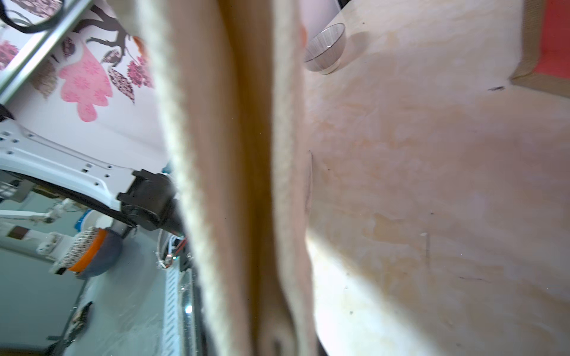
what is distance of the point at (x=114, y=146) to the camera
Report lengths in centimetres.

60.0

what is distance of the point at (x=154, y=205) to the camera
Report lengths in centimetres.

36.1

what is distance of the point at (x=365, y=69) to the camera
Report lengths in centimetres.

39.5

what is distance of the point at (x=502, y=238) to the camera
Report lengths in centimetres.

16.0

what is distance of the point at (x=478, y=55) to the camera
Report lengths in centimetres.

26.2

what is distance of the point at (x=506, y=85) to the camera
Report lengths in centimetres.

22.0

